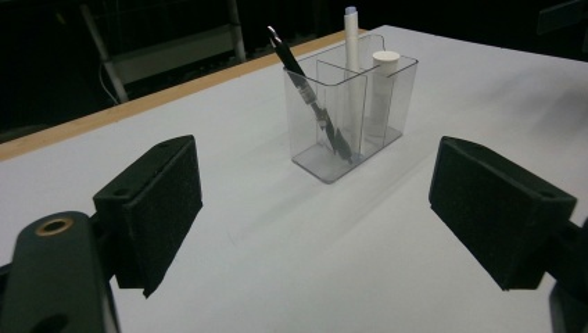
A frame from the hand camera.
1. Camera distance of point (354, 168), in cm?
About 30.8 cm
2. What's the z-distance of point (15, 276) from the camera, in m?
About 0.052 m
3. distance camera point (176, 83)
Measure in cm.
About 212.4 cm
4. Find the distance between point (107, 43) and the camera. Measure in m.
About 1.459 m
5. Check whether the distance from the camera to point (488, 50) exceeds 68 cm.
No
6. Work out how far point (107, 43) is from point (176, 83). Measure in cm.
About 67.0 cm
